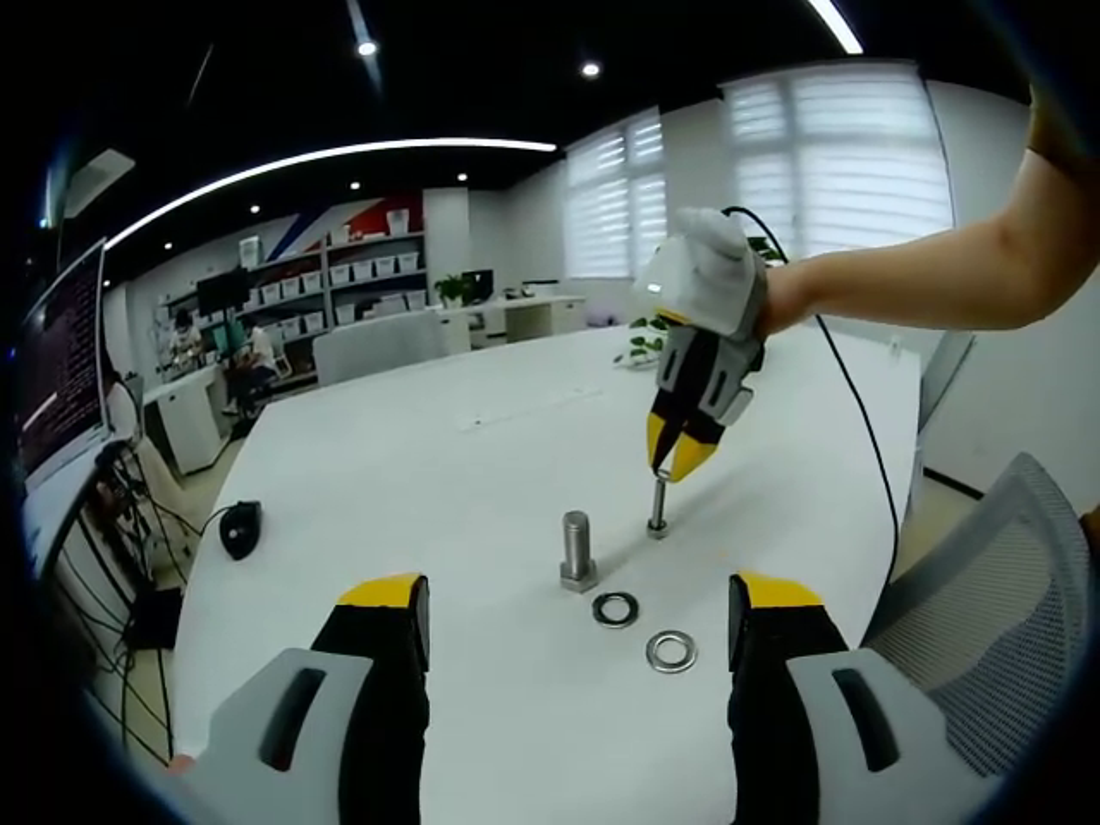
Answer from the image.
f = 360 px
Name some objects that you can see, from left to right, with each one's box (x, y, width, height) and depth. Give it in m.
- white storage bin: [302, 272, 19, 22], 2.922 m
- white storage bin: [335, 304, 21, 21], 3.143 m
- white storage bin: [387, 210, 22, 25], 3.483 m
- green potted plant: [435, 275, 33, 33], 2.784 m
- black monitor: [461, 270, 32, 34], 2.886 m
- silver metal bolt: [560, 510, 38, 83], 0.263 m

